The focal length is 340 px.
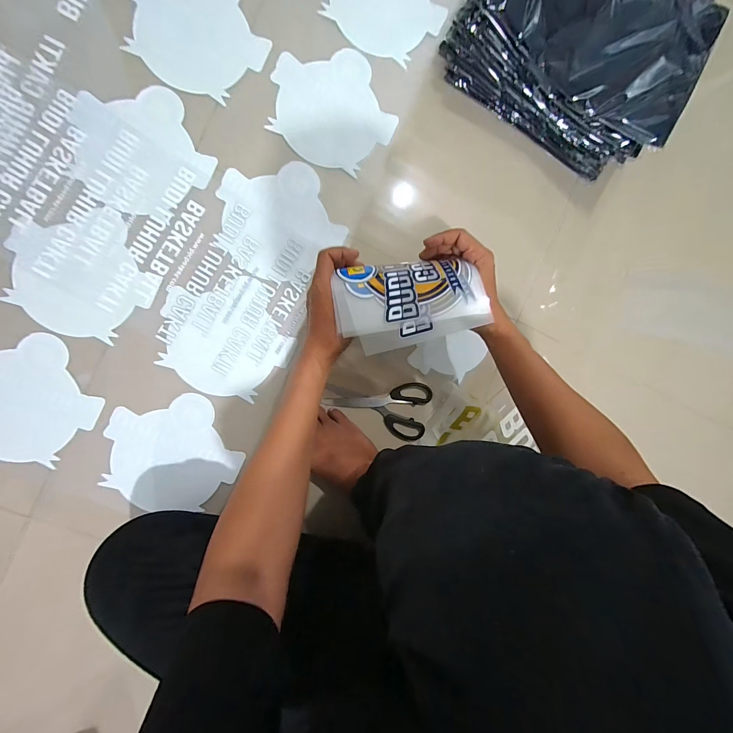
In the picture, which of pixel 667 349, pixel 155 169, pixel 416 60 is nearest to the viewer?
pixel 155 169

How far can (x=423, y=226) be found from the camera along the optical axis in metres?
0.570

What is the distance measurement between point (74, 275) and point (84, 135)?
202 mm

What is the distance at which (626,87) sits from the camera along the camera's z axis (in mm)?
501

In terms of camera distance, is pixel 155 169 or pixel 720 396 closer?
pixel 155 169

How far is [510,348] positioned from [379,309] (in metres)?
0.179

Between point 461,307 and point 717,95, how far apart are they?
2.520ft

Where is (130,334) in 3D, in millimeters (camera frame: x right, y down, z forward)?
(-360, -49, 513)

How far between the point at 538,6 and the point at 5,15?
0.727 metres

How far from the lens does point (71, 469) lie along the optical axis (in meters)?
0.517

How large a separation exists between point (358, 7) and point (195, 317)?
55.3 centimetres

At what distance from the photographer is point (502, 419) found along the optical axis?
1.898 ft

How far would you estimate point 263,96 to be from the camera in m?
0.522

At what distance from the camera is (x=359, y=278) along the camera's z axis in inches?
17.06

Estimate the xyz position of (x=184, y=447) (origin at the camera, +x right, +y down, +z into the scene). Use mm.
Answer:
(-289, 129, 536)

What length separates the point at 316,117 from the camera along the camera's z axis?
533mm

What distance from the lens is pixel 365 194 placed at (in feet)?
1.838

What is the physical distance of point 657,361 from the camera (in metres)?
0.685

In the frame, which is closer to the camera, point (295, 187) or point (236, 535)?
point (236, 535)

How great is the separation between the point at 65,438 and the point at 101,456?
0.178 feet

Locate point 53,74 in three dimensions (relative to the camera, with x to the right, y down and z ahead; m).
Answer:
(-0.445, -0.415, 0.478)

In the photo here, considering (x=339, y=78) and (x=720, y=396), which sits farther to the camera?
(x=720, y=396)

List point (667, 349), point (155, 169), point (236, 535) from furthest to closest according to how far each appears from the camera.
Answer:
point (667, 349) > point (155, 169) > point (236, 535)
